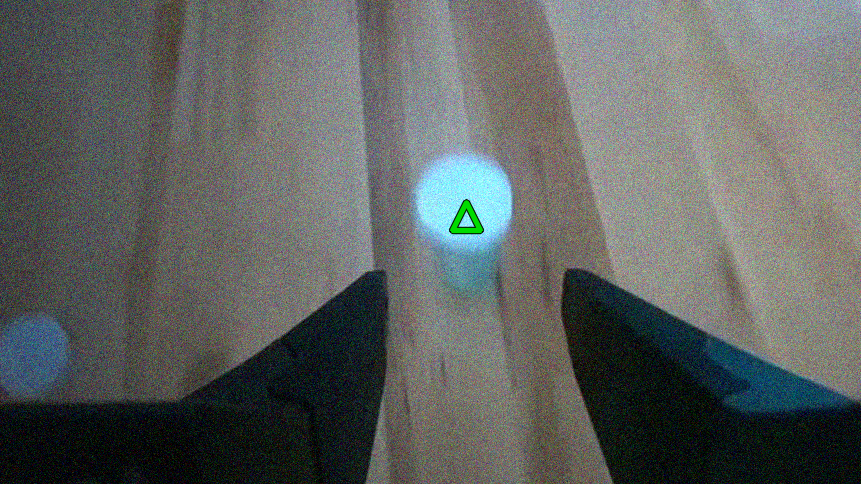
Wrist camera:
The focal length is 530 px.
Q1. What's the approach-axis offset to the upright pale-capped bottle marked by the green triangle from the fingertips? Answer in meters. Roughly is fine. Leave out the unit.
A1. 0.04

